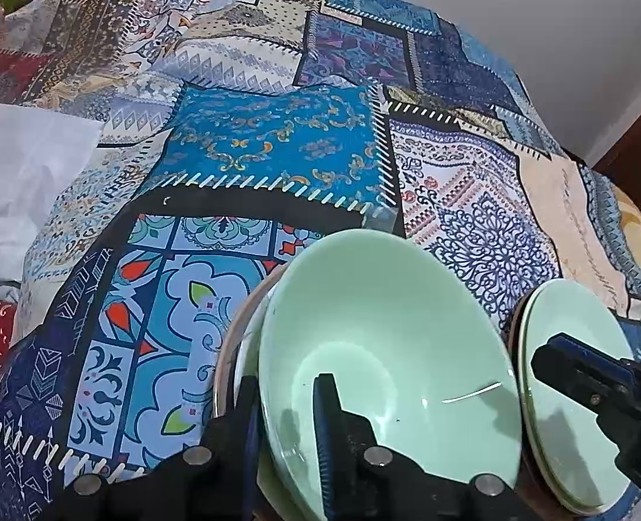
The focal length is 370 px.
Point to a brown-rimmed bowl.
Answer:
(229, 350)

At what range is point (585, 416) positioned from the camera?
0.639 ft

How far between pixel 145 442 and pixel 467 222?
28.3 centimetres

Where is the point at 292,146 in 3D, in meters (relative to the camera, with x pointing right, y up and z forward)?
(-0.021, 0.090, 0.276)

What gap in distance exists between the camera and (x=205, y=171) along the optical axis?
25.0cm

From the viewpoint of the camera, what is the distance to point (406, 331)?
6.58 inches

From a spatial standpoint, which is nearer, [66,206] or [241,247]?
[241,247]

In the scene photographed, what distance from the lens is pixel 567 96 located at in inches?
60.14

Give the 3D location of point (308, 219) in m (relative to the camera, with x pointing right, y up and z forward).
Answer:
(-0.008, 0.027, 0.241)

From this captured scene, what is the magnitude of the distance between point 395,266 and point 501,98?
0.57 metres

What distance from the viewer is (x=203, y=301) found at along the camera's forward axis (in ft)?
0.63

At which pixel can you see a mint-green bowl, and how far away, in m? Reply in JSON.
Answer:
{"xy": [383, 362], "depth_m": 0.167}

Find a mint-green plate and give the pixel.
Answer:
[576,445]

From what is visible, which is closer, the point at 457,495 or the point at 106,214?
the point at 457,495

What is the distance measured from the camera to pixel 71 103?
42.8 cm

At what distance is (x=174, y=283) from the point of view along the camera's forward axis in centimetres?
19.5

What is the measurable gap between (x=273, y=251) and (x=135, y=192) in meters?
0.15

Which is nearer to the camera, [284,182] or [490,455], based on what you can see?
[490,455]

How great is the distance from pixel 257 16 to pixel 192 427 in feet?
2.11

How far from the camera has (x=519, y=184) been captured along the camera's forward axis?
1.161ft
